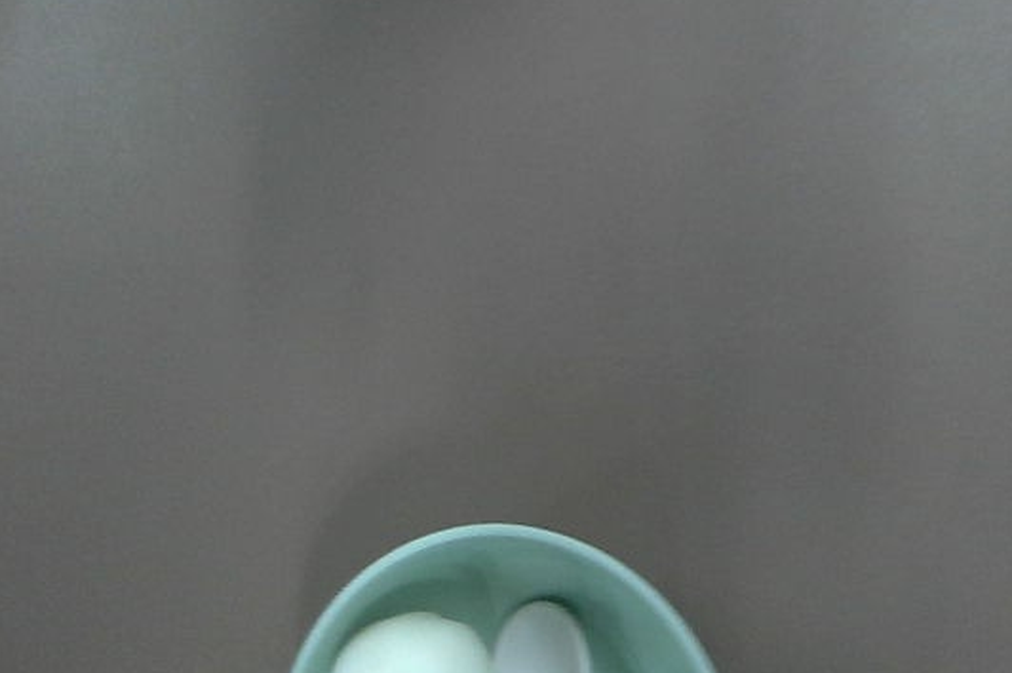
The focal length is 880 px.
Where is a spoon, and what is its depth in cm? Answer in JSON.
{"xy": [544, 668], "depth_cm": 29.6}
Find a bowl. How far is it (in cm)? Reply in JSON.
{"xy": [678, 658], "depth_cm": 24.6}
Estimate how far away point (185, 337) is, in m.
0.355
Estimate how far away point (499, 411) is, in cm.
31.9
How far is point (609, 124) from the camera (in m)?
0.330
